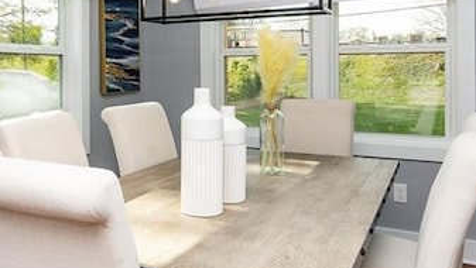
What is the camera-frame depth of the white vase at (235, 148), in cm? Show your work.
Opposite edges: (231, 105), (235, 204)
True size across the view ≈ 34.6 cm
Apparent size = √((235 − 231)² + (204 − 105)²) = 99 px
Focal length ≈ 500 px
Distance = focal length × true size / apparent size = 500 × 34.6 / 99 = 174.7 cm
